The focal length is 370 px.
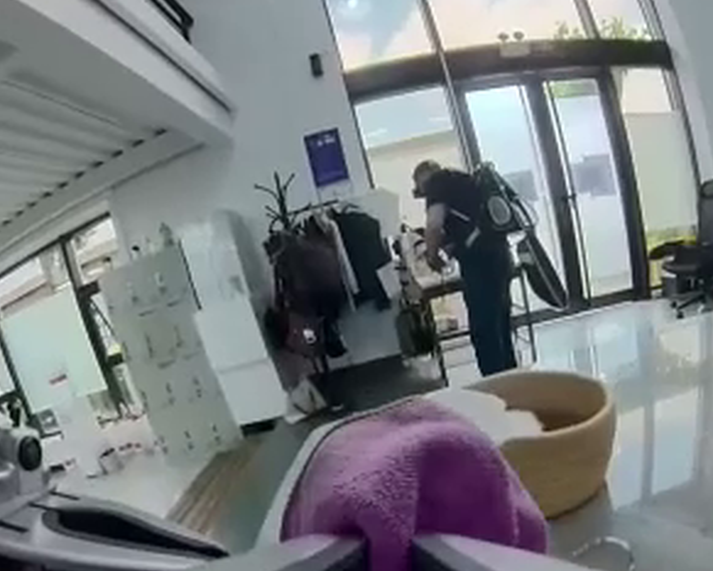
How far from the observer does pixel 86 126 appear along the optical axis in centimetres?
260.8

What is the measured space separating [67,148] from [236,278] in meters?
1.94

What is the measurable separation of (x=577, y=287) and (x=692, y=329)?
3.20 metres

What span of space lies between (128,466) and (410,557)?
4.17 m

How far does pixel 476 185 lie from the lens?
1.85 metres

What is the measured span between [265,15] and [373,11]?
3.313 feet

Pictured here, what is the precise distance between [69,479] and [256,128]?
406.7cm

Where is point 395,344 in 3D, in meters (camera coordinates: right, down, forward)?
(0.334, 0.499, 3.122)

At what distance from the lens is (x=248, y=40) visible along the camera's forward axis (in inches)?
125.67

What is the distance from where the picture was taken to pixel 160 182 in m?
3.33

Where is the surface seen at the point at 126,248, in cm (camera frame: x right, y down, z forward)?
(-222.3, -41.1, 336.7)

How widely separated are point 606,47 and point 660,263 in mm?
2335

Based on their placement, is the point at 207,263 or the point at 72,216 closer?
the point at 207,263

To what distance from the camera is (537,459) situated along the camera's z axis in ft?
0.85

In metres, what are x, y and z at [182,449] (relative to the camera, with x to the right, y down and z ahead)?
(-1.603, 1.425, 2.989)

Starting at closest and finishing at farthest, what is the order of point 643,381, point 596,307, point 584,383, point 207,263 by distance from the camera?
point 584,383
point 643,381
point 207,263
point 596,307

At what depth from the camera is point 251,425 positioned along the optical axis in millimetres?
2964

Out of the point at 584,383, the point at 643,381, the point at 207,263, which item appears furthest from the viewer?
the point at 207,263

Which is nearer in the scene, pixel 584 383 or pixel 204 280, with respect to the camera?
pixel 584 383

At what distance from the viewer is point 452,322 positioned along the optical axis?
2580 mm

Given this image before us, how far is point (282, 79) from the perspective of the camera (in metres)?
3.21

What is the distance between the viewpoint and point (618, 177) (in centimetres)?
326.7
